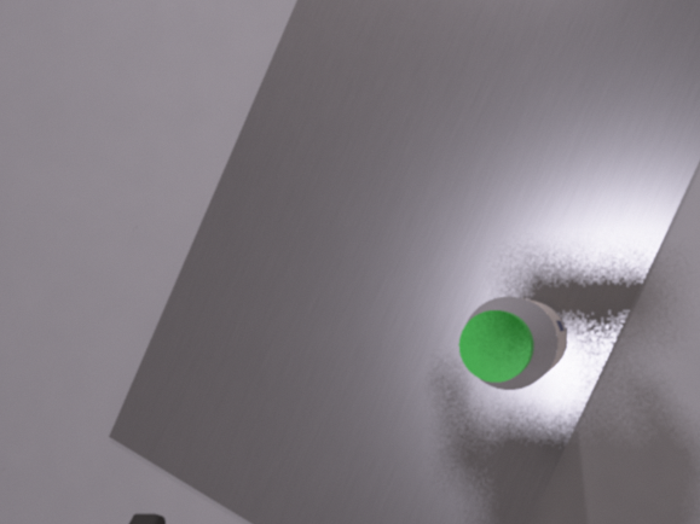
**Depth estimate for the bottle at (x=512, y=343), please. In centimeters, please.**
Close to 30.9 centimetres.

**How far would I have to move to get from the bottle at (x=512, y=343) to the spot at pixel (x=451, y=405) in a straight line? In centimeters, please.**
About 15.7 centimetres.

**How far does the spot at pixel (x=451, y=405) lie from the point of view of this shot? In centimeters, please.**
45.7 centimetres from the camera.

**Checking: how far is the spot at pixel (x=434, y=15) from my camera right now? In centimeters, please.**
Roughly 47.9 centimetres from the viewpoint.

**Find the depth of the spot at pixel (x=699, y=476). In centimeters, please.**
Close to 41.0 centimetres.

**Tell me how far into the scene the spot at pixel (x=661, y=204) sits, measured from the camera. In centimeters, please.**
Approximately 42.5 centimetres.

**Could you work out the distance between the spot at pixel (x=496, y=417) and the spot at pixel (x=661, y=204)? In centimeters, please.**
It comes to 15.7 centimetres.

